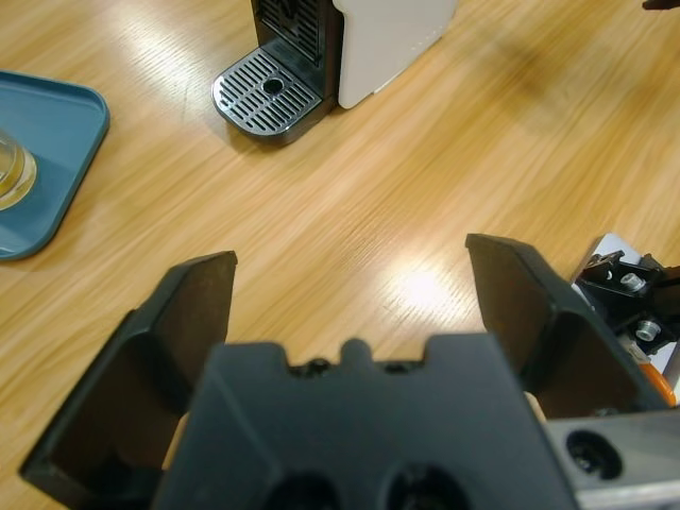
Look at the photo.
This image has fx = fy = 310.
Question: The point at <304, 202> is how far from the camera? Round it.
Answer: The range from the camera to the point at <304, 202> is 29 cm.

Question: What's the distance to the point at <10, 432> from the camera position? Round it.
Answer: From where the picture was taken, the point at <10, 432> is about 21 cm away.

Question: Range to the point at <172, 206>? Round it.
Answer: The z-distance from the camera to the point at <172, 206> is 27 cm.

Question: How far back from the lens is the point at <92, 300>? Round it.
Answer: The z-distance from the camera to the point at <92, 300> is 24 cm.

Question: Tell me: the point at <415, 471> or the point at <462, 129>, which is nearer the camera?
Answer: Between the point at <415, 471> and the point at <462, 129>, the lens is nearest to the point at <415, 471>.

